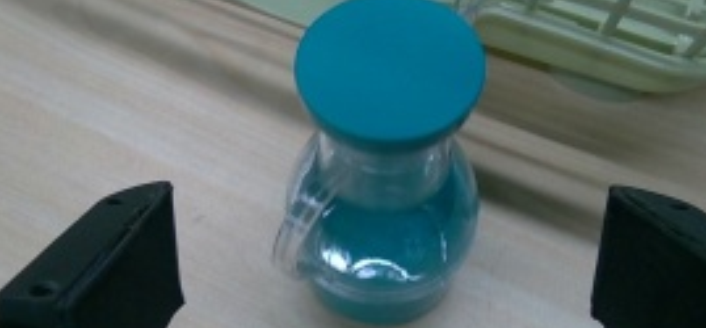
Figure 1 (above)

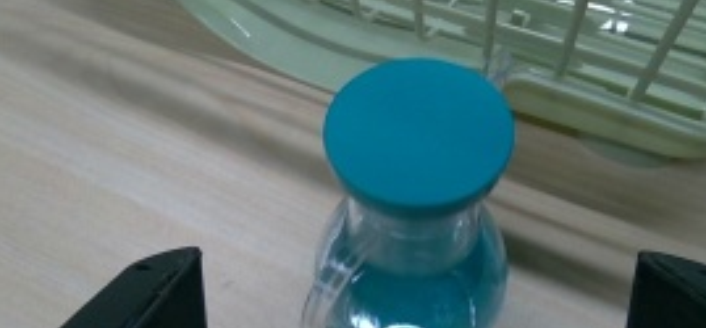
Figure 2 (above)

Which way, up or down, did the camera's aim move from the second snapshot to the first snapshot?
Down.
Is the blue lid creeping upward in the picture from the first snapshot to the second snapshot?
No.
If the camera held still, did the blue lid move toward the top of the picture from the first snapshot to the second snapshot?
No.
